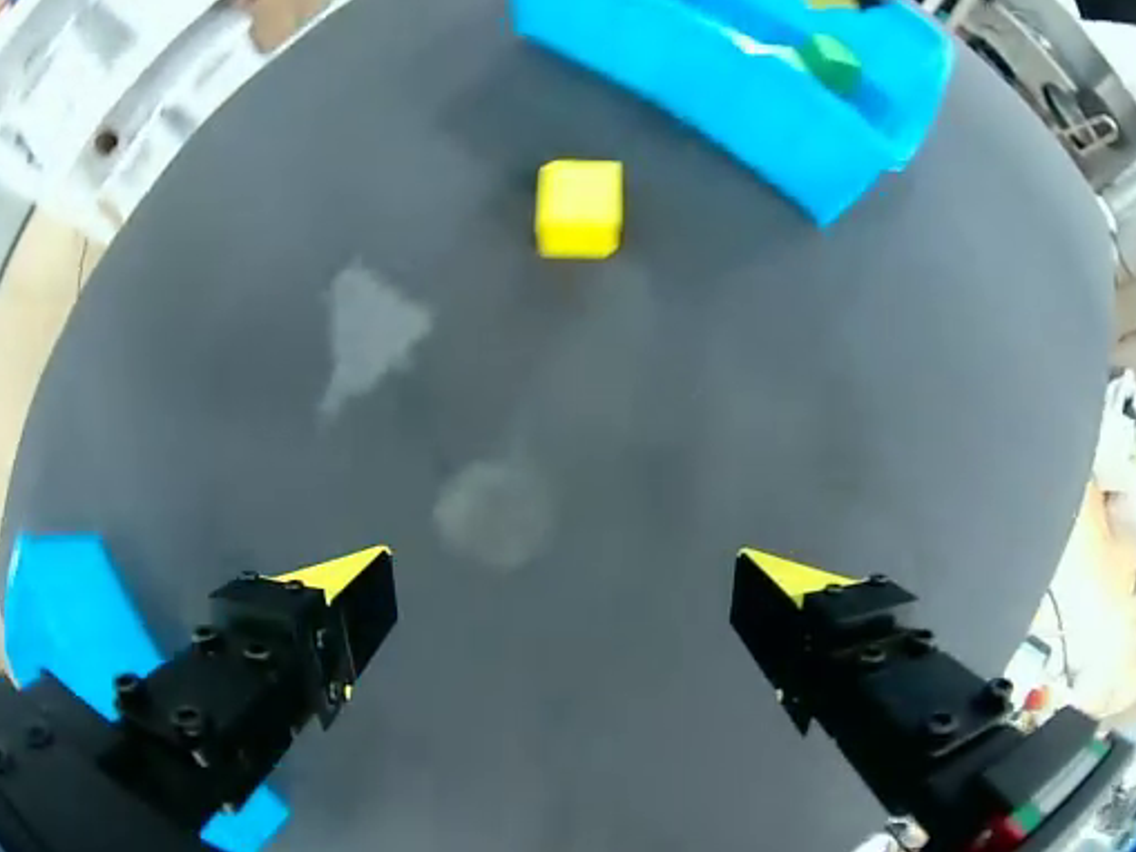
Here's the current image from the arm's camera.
Query: Passing an item from the spot of the green cube at pixel <824, 52> to the spot of the yellow cube at pixel <581, 190>, which image direction does it move: left or right?
Result: Left.
Query: To keep a tool well away from the yellow cube at pixel <581, 190>, on which side of the green cube at pixel <824, 52> should it wait, right or left in the image?
Result: Right.
